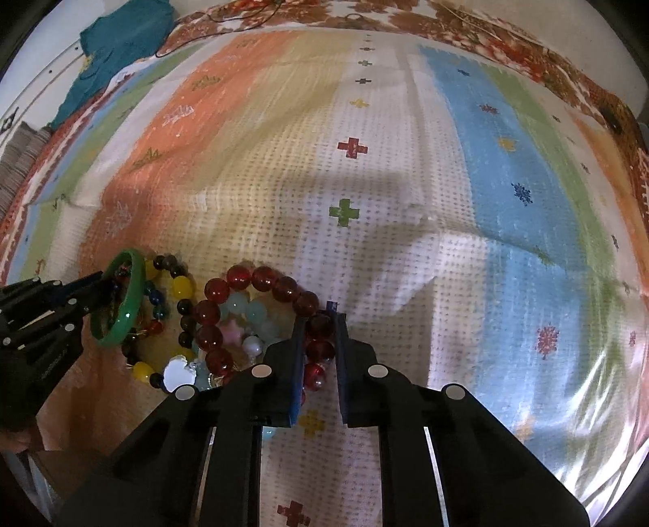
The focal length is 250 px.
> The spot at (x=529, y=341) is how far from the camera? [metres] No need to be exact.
0.10 metres.
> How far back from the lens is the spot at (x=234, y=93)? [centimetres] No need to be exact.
20 centimetres.
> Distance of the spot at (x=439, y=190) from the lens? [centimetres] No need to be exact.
14 centimetres.
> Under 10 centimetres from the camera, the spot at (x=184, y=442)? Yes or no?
Yes.
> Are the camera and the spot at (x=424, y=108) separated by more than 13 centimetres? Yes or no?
Yes.
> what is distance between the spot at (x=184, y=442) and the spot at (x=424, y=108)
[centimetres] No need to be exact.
26 centimetres.
